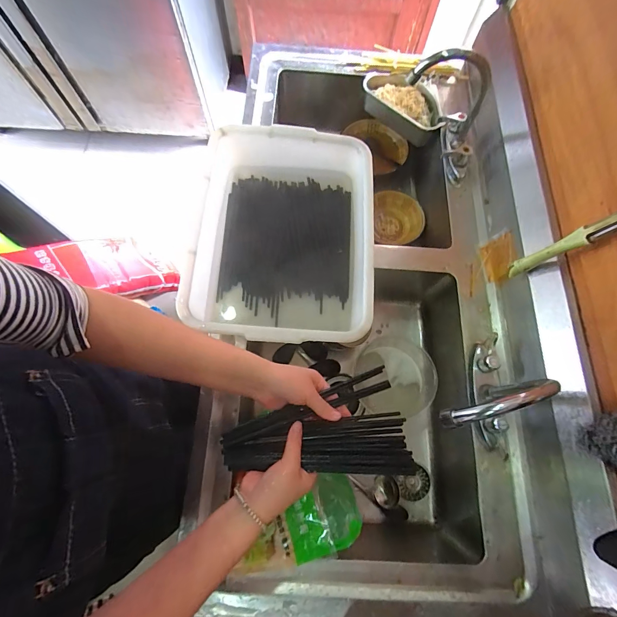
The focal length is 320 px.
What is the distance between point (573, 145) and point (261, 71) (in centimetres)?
68.6

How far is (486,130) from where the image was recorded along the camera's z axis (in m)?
0.711

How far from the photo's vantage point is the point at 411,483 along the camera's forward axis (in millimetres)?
666

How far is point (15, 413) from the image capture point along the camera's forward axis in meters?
0.200

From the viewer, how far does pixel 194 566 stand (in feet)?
1.073

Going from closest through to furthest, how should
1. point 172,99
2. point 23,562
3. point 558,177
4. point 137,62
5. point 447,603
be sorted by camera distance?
point 23,562 → point 447,603 → point 558,177 → point 137,62 → point 172,99

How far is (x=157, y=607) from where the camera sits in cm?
30.4

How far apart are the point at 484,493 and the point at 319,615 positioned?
1.024 ft

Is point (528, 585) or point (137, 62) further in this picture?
point (137, 62)

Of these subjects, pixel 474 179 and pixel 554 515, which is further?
pixel 474 179

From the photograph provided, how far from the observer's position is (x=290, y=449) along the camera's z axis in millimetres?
408

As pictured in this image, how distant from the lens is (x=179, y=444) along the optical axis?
0.531m

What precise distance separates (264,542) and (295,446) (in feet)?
0.613

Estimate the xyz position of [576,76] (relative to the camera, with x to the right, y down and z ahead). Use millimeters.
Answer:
(432, -373, 523)

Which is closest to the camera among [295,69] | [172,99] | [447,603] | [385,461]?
[385,461]

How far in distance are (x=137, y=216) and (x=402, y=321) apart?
1849 millimetres

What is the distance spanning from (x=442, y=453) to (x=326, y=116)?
920 mm

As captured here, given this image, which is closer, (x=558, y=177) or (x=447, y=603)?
(x=447, y=603)

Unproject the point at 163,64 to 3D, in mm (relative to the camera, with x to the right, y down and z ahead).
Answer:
(-521, -875, 1166)

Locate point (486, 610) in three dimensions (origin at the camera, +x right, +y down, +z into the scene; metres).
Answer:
(0.257, 0.436, 0.468)

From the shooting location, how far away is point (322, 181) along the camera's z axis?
670 mm

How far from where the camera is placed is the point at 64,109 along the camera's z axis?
1340mm

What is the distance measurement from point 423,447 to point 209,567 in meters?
0.528
